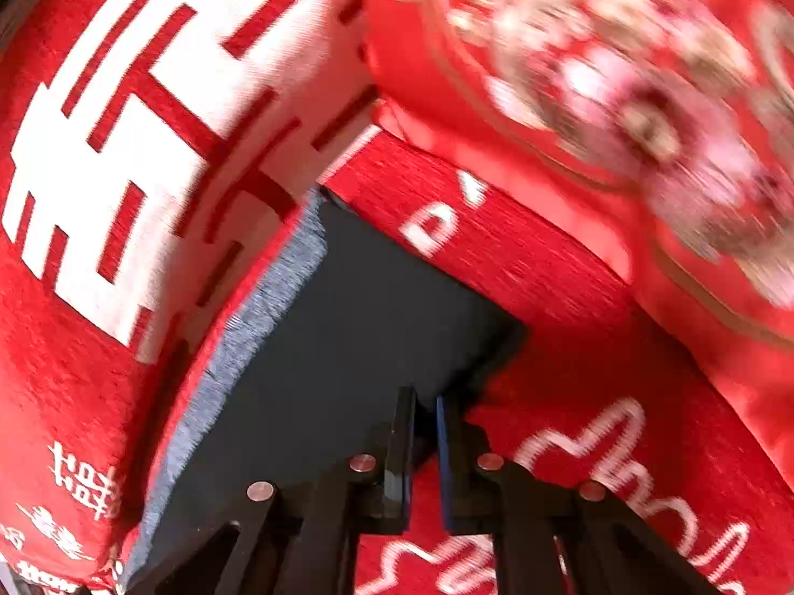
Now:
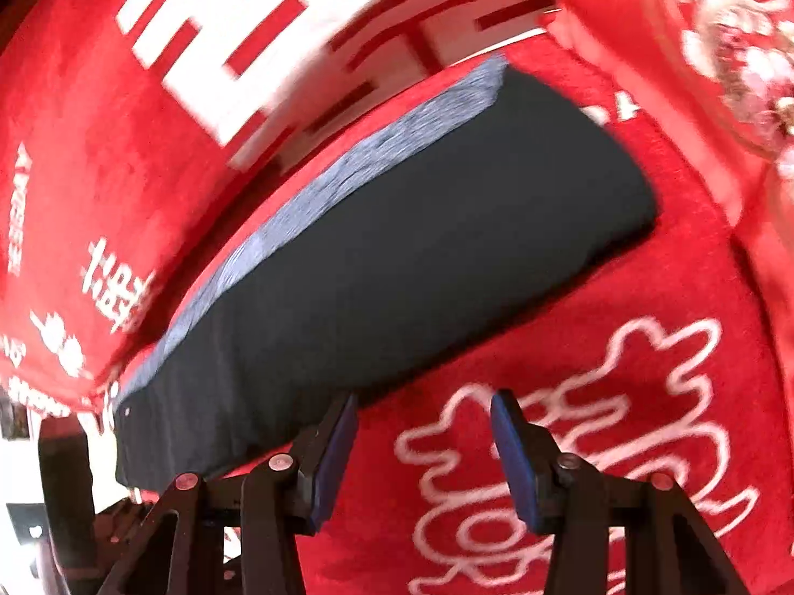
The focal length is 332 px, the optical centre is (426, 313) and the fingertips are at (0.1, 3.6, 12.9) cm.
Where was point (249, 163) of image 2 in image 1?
[156, 354]
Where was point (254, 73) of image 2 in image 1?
[125, 272]
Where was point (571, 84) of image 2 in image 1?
[412, 182]
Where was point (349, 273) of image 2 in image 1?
[265, 452]
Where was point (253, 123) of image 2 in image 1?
[143, 319]
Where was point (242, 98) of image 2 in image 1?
[124, 299]
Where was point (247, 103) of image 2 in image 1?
[129, 303]
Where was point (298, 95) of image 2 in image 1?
[170, 283]
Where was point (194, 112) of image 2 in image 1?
[90, 320]
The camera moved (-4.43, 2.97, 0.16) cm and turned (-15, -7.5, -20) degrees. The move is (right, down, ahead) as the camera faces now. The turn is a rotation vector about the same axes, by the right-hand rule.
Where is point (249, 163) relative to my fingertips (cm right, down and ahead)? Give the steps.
In image 1: (156, 354)
Lens distortion: too large to triangulate
Estimated depth ≈ 23.9 cm
Right of the camera ≈ -15.5 cm
Down from the camera ≈ -13.1 cm
From the fingertips = (right, down, depth) - fingertips = (-15.5, -13.1, 23.9) - (0.1, 3.6, 12.9) = (-15.6, -16.7, 11.0) cm
Between the fingers? no
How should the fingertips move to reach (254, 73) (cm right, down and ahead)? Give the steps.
In image 1: (125, 272)
Lens distortion: too large to triangulate
Estimated depth ≈ 16.9 cm
Right of the camera ≈ -12.5 cm
Down from the camera ≈ -17.4 cm
From the fingertips = (right, down, depth) - fingertips = (-12.5, -17.4, 16.9) - (0.1, 3.6, 12.9) = (-12.6, -21.0, 4.0) cm
Between the fingers? no
